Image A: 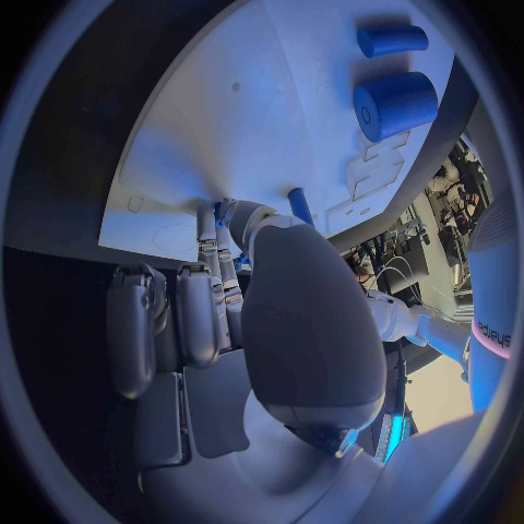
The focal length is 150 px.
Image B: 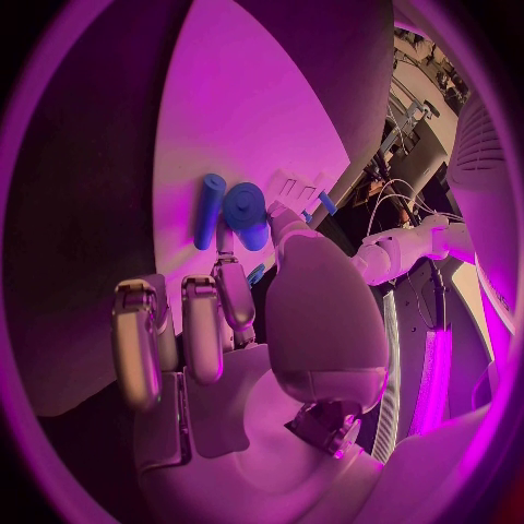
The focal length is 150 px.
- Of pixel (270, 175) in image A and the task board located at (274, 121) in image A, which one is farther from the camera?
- Of the task board located at (274, 121) in image A and pixel (270, 175) in image A, the more distant from the viewpoint is pixel (270, 175) in image A.
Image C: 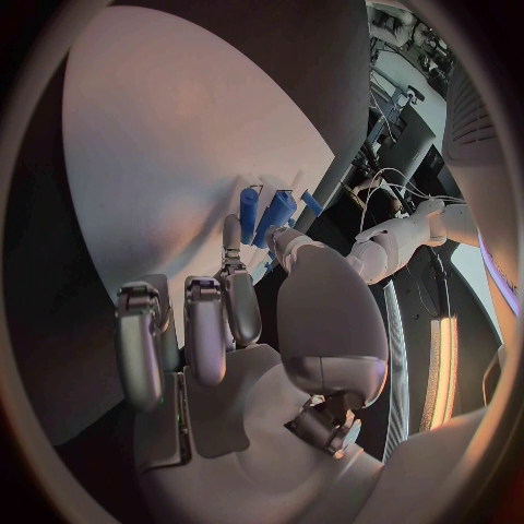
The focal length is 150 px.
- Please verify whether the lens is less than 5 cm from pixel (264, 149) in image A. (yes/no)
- No.
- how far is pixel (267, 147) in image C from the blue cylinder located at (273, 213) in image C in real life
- The distance separating the blue cylinder located at (273, 213) in image C and pixel (267, 147) in image C is roughly 5.2 cm.
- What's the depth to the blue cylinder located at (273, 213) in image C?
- Measured from the camera, the blue cylinder located at (273, 213) in image C is 14.5 cm away.
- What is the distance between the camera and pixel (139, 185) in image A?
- Judging by eye, pixel (139, 185) in image A is 8.2 cm from the camera.
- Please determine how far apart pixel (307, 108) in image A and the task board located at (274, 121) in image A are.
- The distance separating pixel (307, 108) in image A and the task board located at (274, 121) in image A is roughly 2.3 cm.
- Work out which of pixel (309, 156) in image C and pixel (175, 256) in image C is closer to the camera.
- Of pixel (309, 156) in image C and pixel (175, 256) in image C, the camera is closer to pixel (175, 256) in image C.
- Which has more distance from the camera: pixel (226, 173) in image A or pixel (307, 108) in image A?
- Comparing pixel (226, 173) in image A and pixel (307, 108) in image A, the more distant object is pixel (226, 173) in image A.
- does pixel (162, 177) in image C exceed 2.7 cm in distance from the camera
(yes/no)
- Yes.
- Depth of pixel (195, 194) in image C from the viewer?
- Pixel (195, 194) in image C is at a depth of 9.1 cm.
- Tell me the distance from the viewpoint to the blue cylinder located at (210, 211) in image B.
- From where the picture was taken, the blue cylinder located at (210, 211) in image B is about 8.9 cm away.
